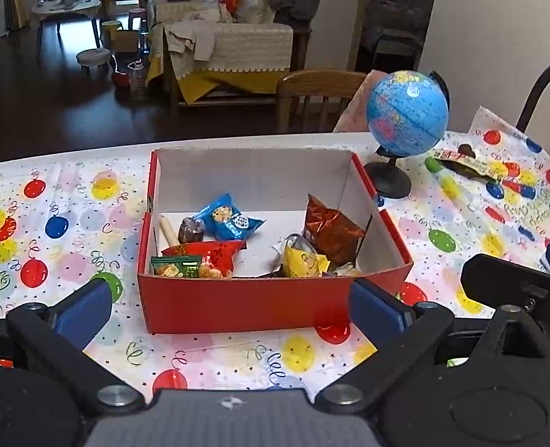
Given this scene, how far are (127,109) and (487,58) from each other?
2057 millimetres

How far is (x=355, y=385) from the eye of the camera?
0.067 meters

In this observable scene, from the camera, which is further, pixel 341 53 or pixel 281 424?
pixel 341 53

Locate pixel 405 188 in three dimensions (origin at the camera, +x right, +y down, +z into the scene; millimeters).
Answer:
(231, -58, 650)

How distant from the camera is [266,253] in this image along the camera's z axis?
51.1cm

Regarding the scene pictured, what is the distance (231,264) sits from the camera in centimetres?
44.1

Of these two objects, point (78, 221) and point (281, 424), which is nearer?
point (281, 424)

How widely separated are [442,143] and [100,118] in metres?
2.014

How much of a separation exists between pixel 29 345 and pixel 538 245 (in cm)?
74.5

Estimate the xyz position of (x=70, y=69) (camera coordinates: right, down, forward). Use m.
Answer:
(-1.650, -1.246, 2.625)

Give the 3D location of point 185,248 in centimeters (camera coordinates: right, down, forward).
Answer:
(-9.9, 2.9, 42.0)

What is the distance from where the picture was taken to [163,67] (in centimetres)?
194.2

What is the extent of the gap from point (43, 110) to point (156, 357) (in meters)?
2.414

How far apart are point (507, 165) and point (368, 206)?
0.476 m

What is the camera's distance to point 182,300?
0.356 meters

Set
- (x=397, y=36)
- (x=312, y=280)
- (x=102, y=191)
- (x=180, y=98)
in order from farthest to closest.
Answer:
(x=397, y=36) → (x=180, y=98) → (x=102, y=191) → (x=312, y=280)

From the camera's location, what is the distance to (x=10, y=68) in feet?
8.460

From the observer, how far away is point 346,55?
225.1 cm

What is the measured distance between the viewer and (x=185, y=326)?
0.393m

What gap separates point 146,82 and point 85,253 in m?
1.810

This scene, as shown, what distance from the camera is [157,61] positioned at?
1937 mm

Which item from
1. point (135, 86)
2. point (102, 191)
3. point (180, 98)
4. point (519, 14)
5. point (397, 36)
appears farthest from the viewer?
point (397, 36)

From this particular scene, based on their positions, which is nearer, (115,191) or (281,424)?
(281,424)
